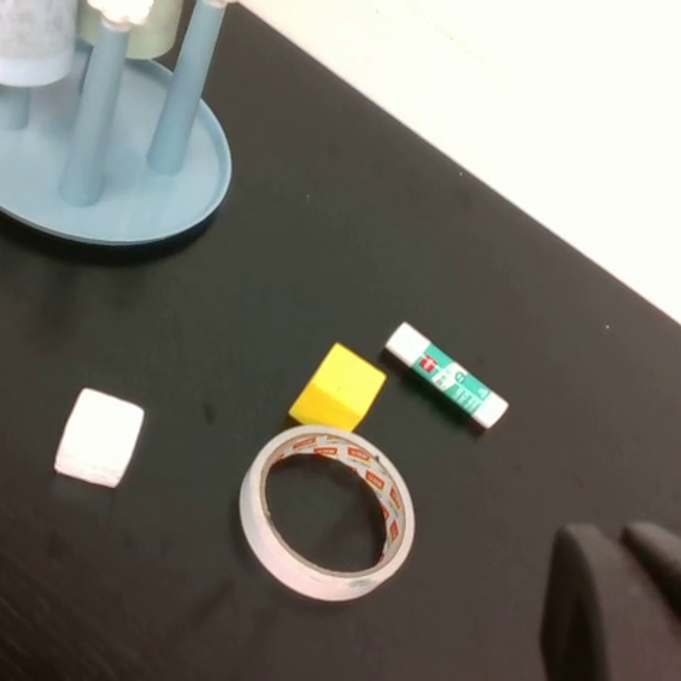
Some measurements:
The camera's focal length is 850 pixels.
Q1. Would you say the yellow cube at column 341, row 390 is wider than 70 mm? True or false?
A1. False

